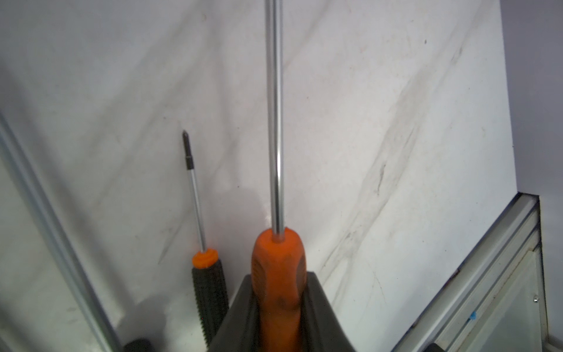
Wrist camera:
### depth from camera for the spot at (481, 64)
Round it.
Maybe 17cm.

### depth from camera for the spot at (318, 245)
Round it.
Maybe 12cm.

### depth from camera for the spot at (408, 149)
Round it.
Maybe 14cm.

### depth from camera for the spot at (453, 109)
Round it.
Maybe 16cm.

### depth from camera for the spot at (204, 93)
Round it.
Maybe 9cm.

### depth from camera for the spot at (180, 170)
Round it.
Maybe 9cm.

